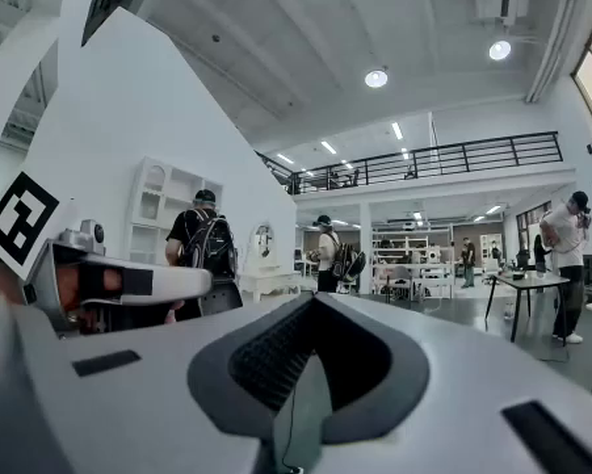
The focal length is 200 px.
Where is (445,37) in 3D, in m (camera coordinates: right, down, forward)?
(3.416, -4.467, 2.347)

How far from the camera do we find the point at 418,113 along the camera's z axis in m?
4.179

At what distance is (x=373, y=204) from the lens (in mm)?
5041

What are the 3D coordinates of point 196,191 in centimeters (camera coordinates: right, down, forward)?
(-122.2, -52.4, 225.1)

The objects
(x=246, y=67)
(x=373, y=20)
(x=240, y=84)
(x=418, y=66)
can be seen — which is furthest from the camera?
(x=240, y=84)

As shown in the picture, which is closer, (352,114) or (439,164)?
(439,164)

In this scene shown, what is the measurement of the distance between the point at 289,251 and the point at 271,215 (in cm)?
78.5

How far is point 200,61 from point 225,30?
54.77 inches

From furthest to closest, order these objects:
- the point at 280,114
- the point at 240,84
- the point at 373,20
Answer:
the point at 280,114 → the point at 240,84 → the point at 373,20

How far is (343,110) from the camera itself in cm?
538.3

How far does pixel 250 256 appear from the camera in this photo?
9.543 feet

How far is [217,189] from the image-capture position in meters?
2.443

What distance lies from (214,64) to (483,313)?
8710 mm

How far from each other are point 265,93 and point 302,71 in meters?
1.624

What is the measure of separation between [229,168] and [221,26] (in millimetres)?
4252

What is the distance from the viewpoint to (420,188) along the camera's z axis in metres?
4.067

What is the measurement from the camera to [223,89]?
544.6 cm

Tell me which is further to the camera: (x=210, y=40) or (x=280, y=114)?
(x=280, y=114)

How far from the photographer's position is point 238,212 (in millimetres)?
2745

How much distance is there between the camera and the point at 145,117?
162.0 cm

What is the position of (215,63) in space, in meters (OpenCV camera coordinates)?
(-2.517, -4.935, 4.298)

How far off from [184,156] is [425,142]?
810.7 cm

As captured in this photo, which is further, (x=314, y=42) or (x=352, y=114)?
(x=352, y=114)
